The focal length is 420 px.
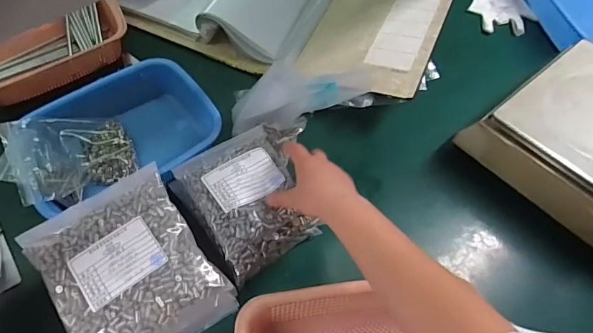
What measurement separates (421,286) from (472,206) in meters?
0.339

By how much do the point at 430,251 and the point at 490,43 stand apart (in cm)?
49.8

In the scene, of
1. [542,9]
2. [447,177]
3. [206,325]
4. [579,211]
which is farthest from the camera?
[542,9]

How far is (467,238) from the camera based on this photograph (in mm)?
643

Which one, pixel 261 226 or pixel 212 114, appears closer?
pixel 261 226

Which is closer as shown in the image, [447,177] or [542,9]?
[447,177]

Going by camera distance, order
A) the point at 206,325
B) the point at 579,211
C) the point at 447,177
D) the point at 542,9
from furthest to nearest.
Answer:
the point at 542,9, the point at 447,177, the point at 579,211, the point at 206,325

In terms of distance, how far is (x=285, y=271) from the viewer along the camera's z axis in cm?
59.8

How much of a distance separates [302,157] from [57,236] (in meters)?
0.322

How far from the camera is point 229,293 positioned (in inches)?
20.98

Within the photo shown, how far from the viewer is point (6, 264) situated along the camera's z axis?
54.2 cm

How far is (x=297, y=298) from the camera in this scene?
20.26 inches

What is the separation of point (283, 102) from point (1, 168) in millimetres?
401

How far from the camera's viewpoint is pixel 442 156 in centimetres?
72.9

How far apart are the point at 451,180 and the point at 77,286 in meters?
0.572

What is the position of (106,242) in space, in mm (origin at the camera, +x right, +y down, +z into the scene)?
(-232, 93, 487)

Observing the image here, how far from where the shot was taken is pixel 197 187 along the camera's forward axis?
56.0cm

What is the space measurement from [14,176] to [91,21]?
0.374 metres

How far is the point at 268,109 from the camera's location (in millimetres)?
581

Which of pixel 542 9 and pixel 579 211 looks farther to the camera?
pixel 542 9

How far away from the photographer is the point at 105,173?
2.041 feet

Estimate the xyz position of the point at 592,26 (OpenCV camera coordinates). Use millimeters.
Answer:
(659, -318, 1012)

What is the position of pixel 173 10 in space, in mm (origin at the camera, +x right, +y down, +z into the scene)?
(-259, -326, 827)
